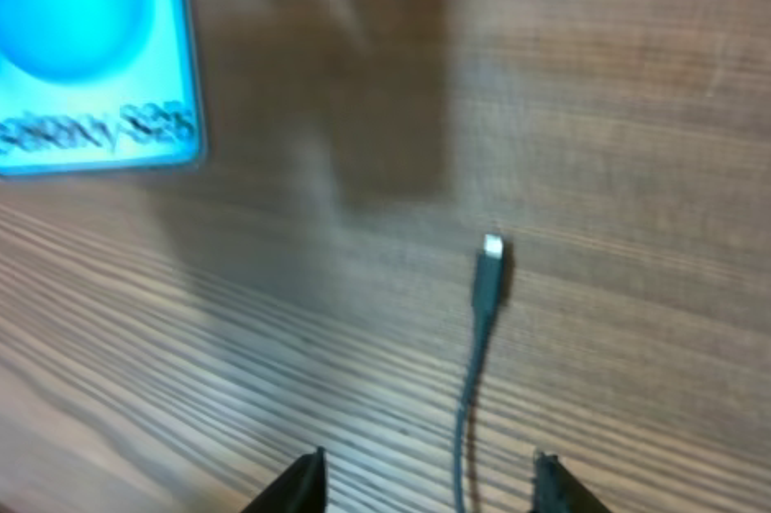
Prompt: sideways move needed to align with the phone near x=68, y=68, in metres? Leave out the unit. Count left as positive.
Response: +0.104

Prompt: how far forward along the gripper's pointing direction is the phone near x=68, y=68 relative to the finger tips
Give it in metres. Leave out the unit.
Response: 0.090

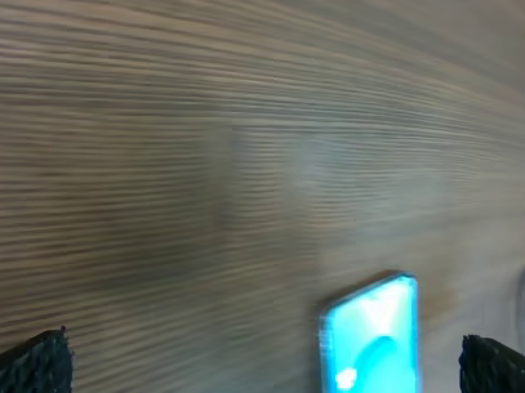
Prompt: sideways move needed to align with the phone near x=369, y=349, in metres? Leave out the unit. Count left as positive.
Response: -0.046

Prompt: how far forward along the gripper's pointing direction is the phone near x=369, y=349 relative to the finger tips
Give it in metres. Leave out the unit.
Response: 0.078

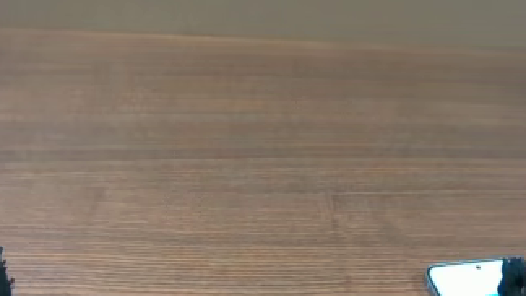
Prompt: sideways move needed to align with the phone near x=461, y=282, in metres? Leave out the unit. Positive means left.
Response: -0.117

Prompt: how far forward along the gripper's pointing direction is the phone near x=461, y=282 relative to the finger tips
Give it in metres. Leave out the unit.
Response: 0.161

